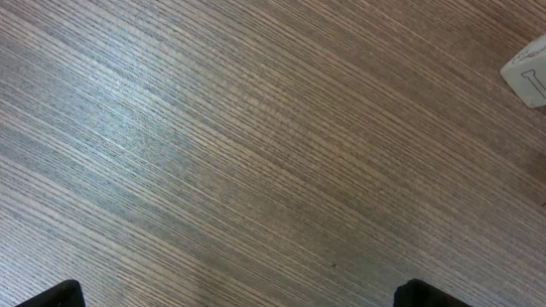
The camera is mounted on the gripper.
* **sideways and up-down end effector shift to the white cube near (534, 73):** right: 15.8 centimetres; up: 4.8 centimetres
* **forward end effector travel left to the white cube near (534, 73):** 11.4 centimetres
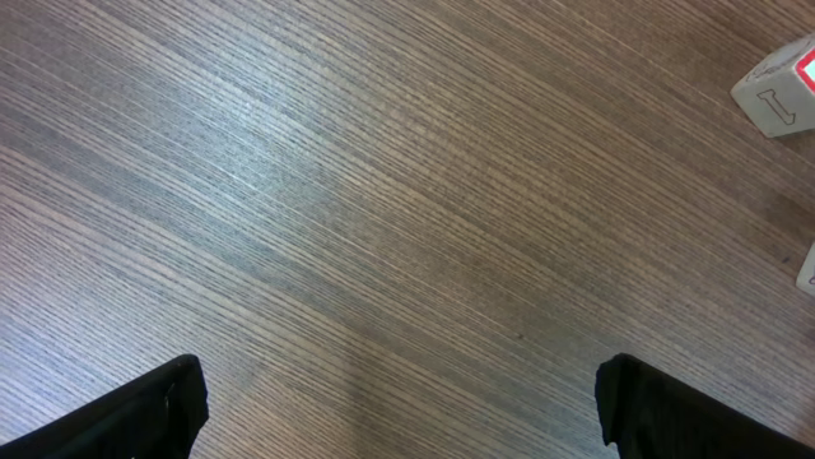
* **sideways and up-down end effector shift to the white cube near (773, 93):** right: 15.8 centimetres; up: 4.8 centimetres
* **forward end effector travel left to the white cube near (773, 93):** 11.4 centimetres
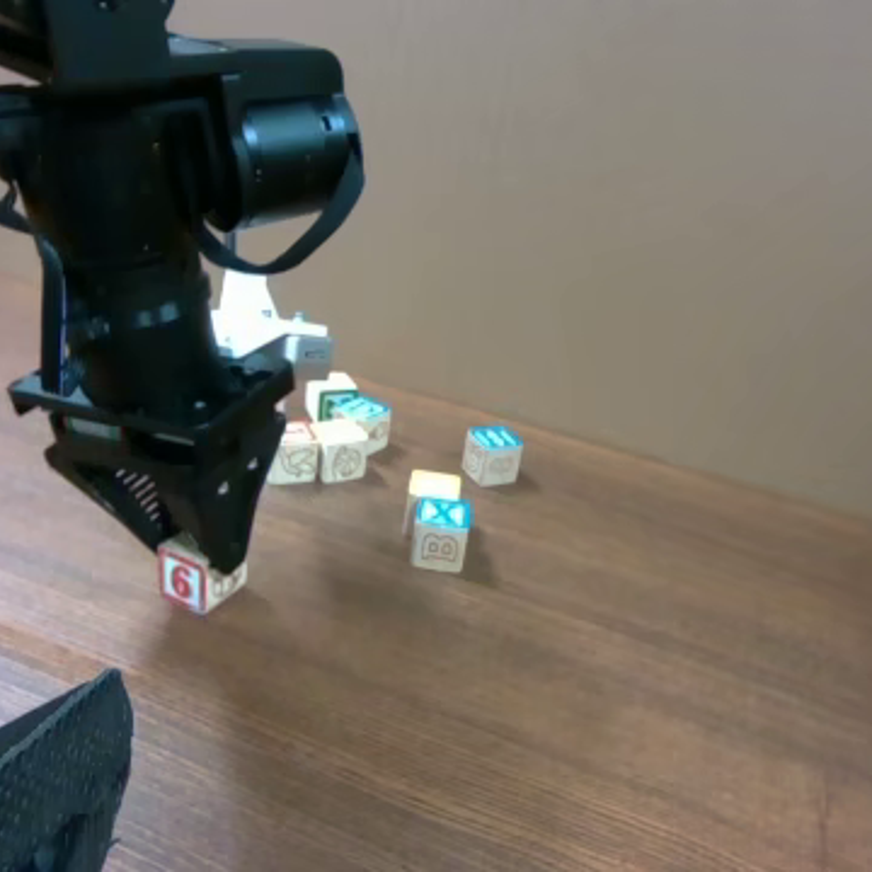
* **forward end effector travel left to the white digit cube near (301, 459):** 37.5 centimetres
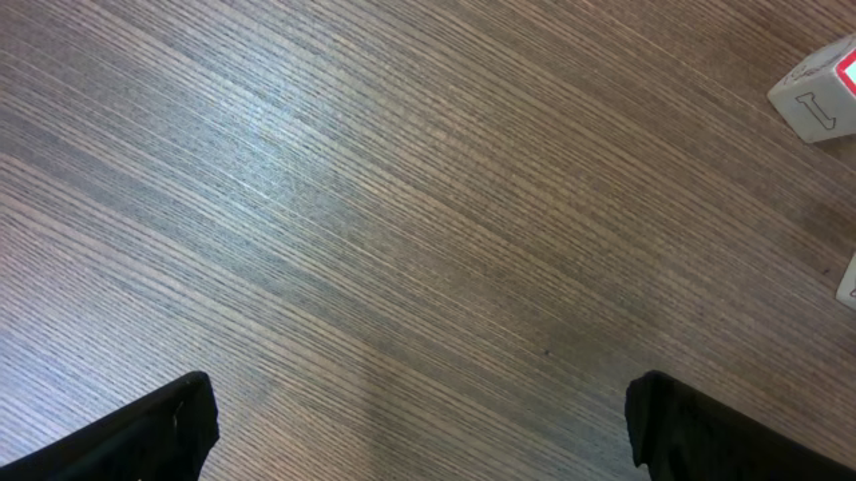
* **forward end effector travel left to the white digit cube near (812, 98):** 11.4 centimetres
